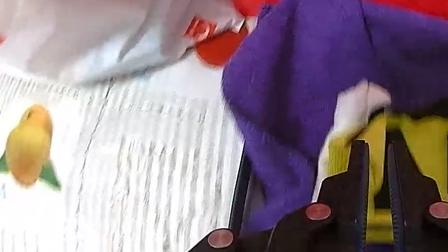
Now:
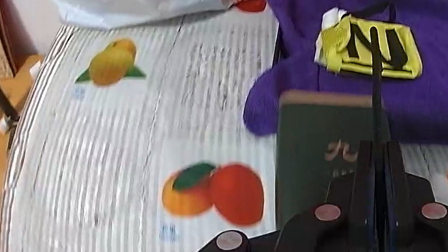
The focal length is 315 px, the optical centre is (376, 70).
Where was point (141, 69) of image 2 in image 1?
[56, 171]
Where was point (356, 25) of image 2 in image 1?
[398, 132]
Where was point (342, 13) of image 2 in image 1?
[374, 101]
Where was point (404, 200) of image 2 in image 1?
on the gripper
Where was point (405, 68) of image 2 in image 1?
out of view
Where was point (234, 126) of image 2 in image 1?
out of view
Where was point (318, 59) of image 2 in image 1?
hidden
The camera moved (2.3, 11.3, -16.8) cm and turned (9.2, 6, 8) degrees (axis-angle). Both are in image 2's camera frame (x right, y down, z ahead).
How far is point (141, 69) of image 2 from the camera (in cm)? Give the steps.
In image 1: (56, 171)
Lens distortion: too large to triangulate
Estimated depth ~ 24.9 cm
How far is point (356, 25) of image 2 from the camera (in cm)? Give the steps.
In image 1: (398, 132)
Lens distortion: small
With the camera's turn undone = (398, 132) rotated by (-9.2, -6, -8) degrees = (378, 185)
Shift in y = 185 - 25 = 160 px
Pixels from centre = 185 - 70 = 115 px
Depth = (focal length * move down - pixels from centre * move ahead) / shift = (315 * 11.3 - 115 * (-16.8)) / 160 = (3559.5 - (-1932)) / 160 = 5491.5 / 160 = 34.3 cm
